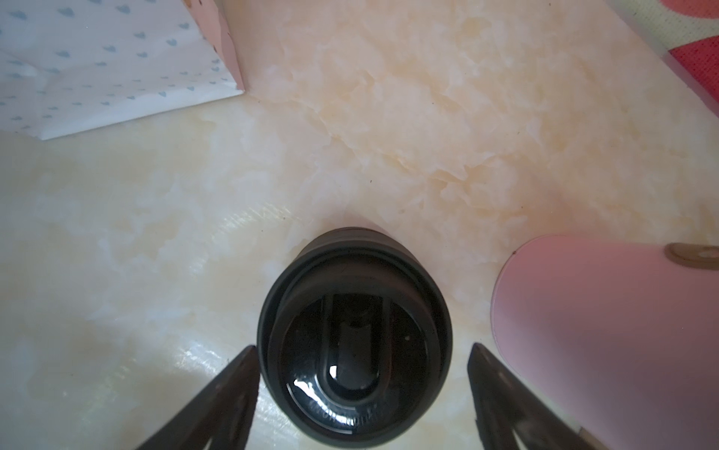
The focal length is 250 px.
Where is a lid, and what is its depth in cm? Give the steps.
Position in the image: (355, 329)
Edge pixels: (285, 270), (424, 410)
Apparent size = √((424 - 285)² + (410 - 270)²) = 197 px
Real size ≈ 8.5 cm
Depth = focal length · real size / apparent size = 250 · 8.5 / 197 = 10.8 cm
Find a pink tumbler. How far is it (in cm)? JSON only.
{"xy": [605, 313], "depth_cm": 12.2}
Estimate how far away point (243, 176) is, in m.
0.157
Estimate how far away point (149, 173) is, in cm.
14.8
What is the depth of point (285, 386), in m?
0.104
